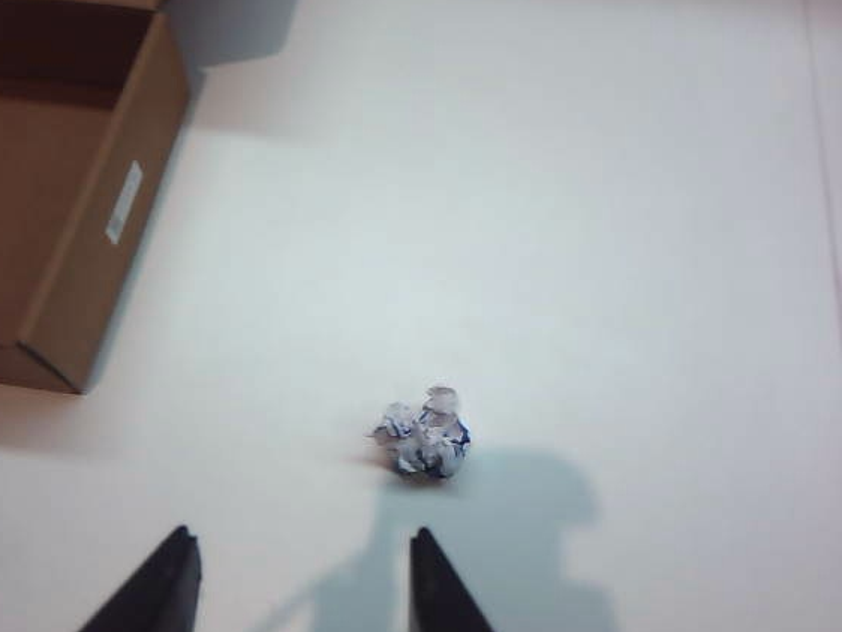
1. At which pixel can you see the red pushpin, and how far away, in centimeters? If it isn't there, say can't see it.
can't see it
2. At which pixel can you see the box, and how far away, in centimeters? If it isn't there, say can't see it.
(18, 158), 38cm
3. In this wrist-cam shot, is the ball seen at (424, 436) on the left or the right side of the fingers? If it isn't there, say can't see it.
right
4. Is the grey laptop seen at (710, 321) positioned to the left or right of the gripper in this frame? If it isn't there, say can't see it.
can't see it
